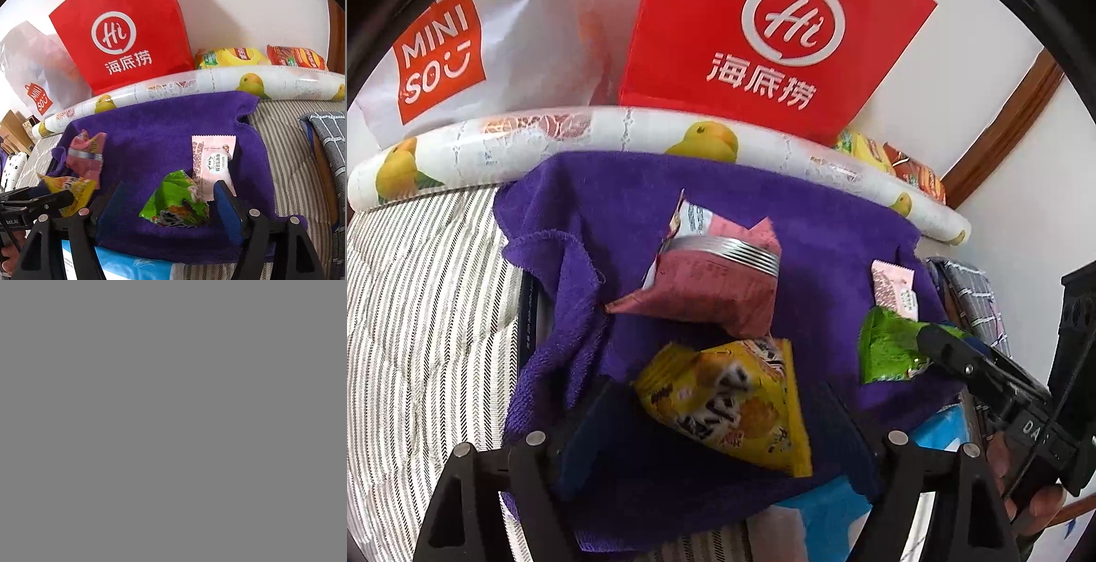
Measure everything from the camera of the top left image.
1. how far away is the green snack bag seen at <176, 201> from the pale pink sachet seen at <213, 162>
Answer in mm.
67
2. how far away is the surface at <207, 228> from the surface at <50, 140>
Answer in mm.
441
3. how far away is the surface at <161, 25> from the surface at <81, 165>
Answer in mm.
242
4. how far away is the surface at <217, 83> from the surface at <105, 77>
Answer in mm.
221
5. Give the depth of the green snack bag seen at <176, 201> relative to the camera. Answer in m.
0.110
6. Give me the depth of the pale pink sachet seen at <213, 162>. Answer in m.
0.157
